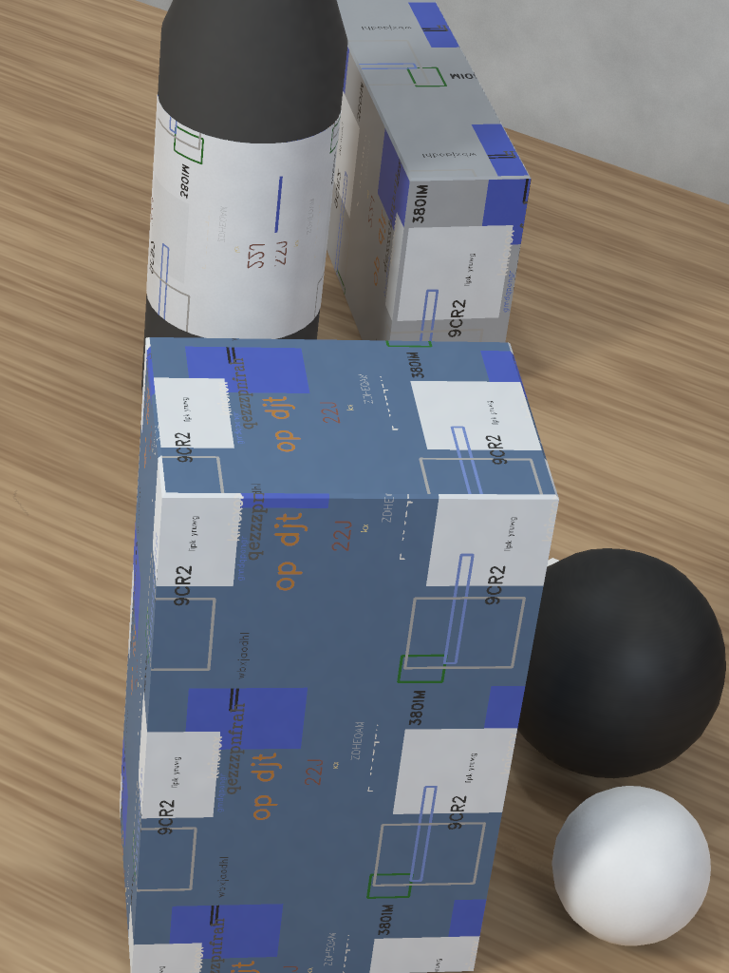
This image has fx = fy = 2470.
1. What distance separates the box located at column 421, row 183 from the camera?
about 83.1cm
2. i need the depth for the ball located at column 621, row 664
about 68.7cm
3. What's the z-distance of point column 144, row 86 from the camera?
about 105.2cm
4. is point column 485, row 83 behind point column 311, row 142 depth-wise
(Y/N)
Y
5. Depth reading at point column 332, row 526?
about 56.5cm
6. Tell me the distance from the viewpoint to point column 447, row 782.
about 61.8cm
